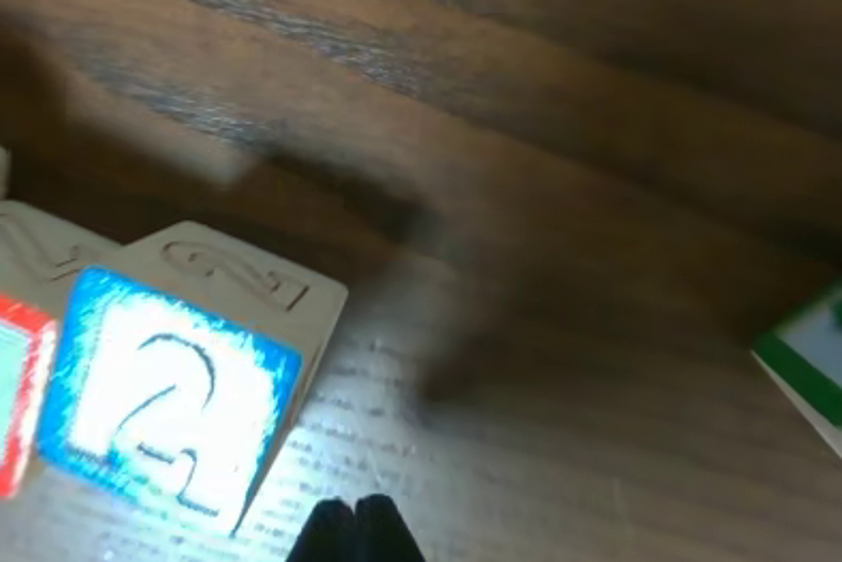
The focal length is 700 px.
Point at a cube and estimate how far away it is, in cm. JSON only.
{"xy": [201, 319], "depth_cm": 8.3}
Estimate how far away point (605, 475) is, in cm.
11.1
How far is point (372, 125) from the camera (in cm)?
10.2
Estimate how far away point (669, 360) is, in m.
0.104
